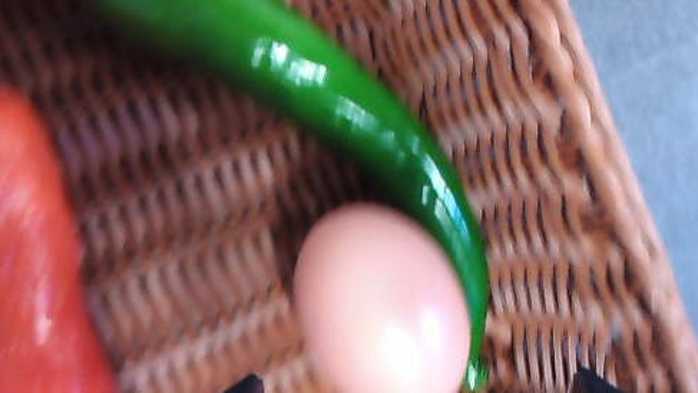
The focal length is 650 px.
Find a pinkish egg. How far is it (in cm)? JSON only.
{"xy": [383, 310], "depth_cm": 16.5}
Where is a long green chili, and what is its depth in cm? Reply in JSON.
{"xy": [311, 89], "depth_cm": 16.6}
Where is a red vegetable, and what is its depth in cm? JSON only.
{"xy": [23, 304], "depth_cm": 14.6}
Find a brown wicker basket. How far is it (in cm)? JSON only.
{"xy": [582, 218], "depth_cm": 18.3}
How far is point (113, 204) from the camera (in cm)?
17.9
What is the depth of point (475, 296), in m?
0.190
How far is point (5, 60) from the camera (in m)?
0.169
